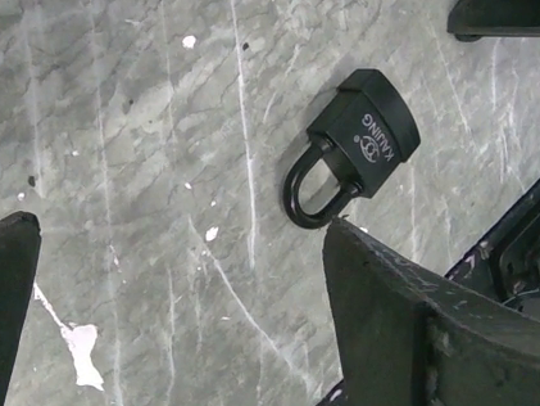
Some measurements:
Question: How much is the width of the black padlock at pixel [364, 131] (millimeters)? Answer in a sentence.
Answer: The width across the black padlock at pixel [364, 131] works out to 52mm.

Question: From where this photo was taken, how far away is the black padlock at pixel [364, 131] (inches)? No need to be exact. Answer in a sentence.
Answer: Along the camera's viewing axis, the black padlock at pixel [364, 131] is 12in out.

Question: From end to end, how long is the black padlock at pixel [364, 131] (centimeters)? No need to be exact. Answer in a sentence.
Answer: The physical length of the black padlock at pixel [364, 131] comes to roughly 9cm.

